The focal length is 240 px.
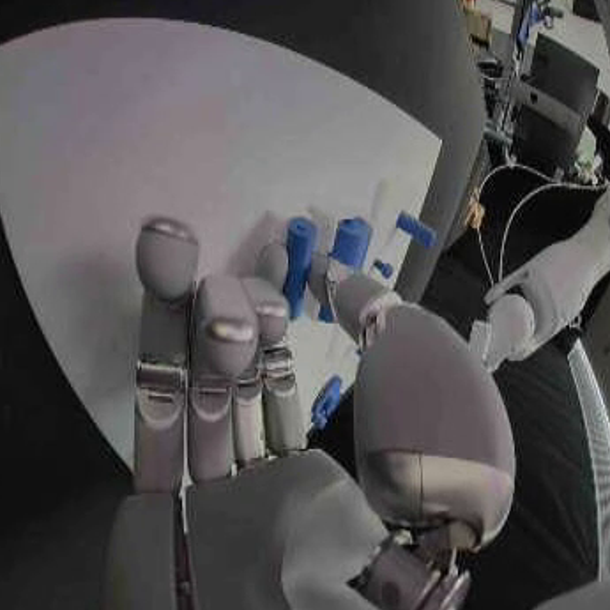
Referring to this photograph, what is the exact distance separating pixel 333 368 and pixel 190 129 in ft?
0.948

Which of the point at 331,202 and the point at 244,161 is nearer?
the point at 244,161

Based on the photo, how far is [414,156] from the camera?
0.216m

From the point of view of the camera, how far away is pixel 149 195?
2.94 inches

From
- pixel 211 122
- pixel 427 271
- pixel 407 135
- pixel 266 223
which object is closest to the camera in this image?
pixel 211 122

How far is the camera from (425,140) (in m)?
0.219

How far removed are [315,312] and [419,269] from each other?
0.393 meters

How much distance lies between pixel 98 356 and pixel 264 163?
10.5 centimetres

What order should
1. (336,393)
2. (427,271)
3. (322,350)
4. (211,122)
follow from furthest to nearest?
(427,271) → (336,393) → (322,350) → (211,122)

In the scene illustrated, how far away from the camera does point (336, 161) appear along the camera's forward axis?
14.0 centimetres

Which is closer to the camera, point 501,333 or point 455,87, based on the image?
point 455,87

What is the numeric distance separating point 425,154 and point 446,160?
0.127 metres

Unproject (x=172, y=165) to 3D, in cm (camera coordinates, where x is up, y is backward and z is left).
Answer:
(4.3, -7.6, 5.0)

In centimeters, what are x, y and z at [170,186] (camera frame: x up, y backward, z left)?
(3.7, -8.0, 5.2)

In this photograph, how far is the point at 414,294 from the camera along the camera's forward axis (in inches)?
22.53

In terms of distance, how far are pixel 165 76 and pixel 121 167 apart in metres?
0.029

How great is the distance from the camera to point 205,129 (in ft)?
0.261

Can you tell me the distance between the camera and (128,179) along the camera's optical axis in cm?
6.6

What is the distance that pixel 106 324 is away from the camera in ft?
0.260

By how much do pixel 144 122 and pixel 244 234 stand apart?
6.4 centimetres

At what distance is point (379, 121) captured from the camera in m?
0.152

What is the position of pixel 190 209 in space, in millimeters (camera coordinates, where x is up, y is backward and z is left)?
(32, -90, 48)

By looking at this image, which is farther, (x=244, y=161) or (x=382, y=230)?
(x=382, y=230)
